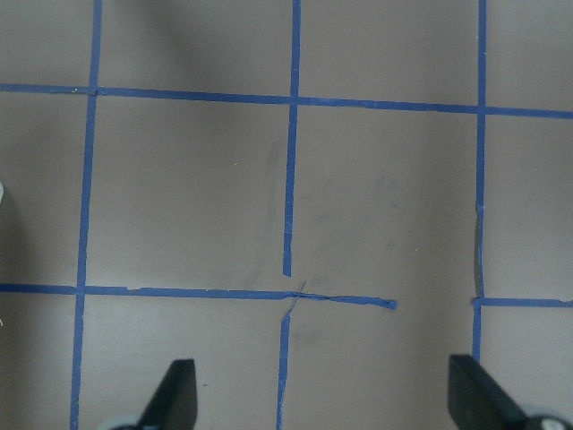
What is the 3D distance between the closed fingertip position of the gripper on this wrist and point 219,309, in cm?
35.7

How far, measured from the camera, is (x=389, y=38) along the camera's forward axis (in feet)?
1.689

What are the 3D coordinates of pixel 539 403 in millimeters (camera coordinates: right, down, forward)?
(315, 235, 517)

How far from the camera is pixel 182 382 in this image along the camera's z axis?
0.129m

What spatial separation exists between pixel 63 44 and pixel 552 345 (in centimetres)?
70.5

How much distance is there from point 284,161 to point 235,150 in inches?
2.40

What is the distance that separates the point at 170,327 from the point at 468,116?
0.447m

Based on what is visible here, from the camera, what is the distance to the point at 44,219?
0.491 metres

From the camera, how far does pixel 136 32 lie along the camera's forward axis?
0.500m

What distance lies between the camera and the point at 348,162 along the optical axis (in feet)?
1.674

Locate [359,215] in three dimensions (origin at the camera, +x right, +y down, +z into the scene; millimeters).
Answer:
(88, -1, 510)

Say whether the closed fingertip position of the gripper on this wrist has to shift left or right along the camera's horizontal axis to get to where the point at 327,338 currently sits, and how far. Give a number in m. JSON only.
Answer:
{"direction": "right", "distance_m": 0.036}

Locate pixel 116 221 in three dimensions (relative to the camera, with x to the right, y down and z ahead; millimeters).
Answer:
(-204, 7, 495)

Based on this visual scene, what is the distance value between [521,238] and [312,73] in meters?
0.331

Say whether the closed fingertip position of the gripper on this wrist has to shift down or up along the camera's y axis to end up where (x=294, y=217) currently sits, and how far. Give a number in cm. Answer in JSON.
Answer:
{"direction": "up", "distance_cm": 5.6}

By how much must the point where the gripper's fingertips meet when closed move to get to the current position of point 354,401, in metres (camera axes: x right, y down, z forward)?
(0.070, 0.169, 0.346)

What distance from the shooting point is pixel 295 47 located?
50.9 centimetres

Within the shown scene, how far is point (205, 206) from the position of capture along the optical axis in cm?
50.1

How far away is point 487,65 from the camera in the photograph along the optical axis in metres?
0.520

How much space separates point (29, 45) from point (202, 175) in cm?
25.7

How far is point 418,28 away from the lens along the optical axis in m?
0.517

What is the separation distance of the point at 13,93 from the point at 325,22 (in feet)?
1.259
